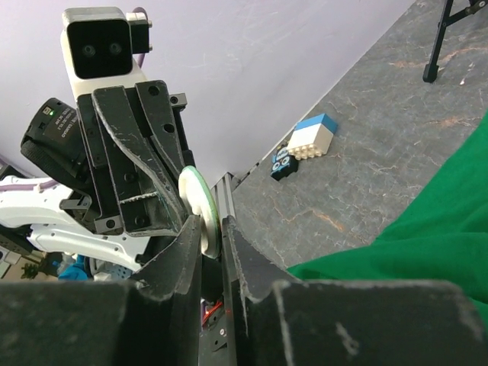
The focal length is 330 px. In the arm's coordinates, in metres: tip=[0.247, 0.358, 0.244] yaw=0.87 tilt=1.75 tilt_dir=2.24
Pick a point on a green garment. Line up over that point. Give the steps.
Green garment: at (461, 239)
Spot straight below the gripper: below the image
Error right in the image ≈ 0.065 m
Error up in the image ≈ 0.043 m
Image right, in the arm's axes = (cos(yaw), sin(yaw)) = (cos(0.87), sin(0.87)) = (0.645, 0.764)
Image up, in the arm's axes = (-sin(yaw), cos(yaw)) = (-0.764, 0.645)
Move = error right × image right + error up × image up = 0.065 × (0.645, 0.764) + 0.043 × (-0.764, 0.645) = (0.009, 0.077) m
New position = tip + move = (0.247, 0.358) + (0.009, 0.077) = (0.256, 0.435) m
Length of the move = √(0.009² + 0.077²) = 0.078 m
Lined up already (within 0.02 m)? 0.078 ≥ 0.02, so no
